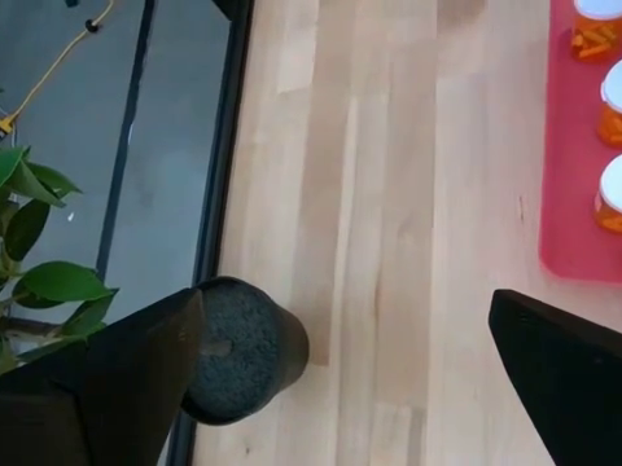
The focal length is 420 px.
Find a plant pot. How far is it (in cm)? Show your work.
Pixel: (257, 344)
Endpoints: (240, 418), (257, 288)
Size in the image = sqrt((257 - 240)^2 + (418 - 288)^2) = 131 px
Physical size: about 10.2 cm
Depth = focal length * physical size / size in the image = 420 * 10.2 / 131 = 32.7 cm
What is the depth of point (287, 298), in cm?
43.8
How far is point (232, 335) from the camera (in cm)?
36.1
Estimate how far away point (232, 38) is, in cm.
55.4
